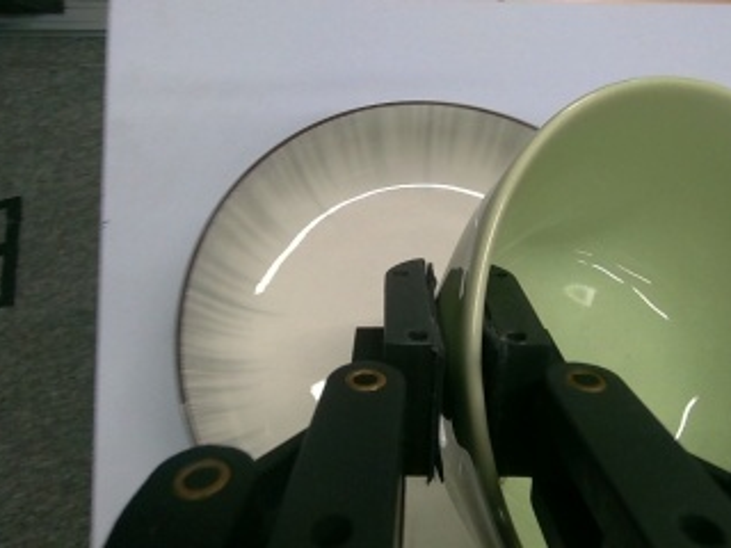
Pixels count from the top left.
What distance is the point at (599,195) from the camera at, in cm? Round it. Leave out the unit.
12
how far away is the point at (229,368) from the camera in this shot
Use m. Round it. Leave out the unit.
0.17
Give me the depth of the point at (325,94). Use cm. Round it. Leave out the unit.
23
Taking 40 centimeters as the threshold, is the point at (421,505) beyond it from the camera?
nope
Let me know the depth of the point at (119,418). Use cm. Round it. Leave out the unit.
17
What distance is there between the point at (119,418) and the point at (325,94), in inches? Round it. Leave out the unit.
6
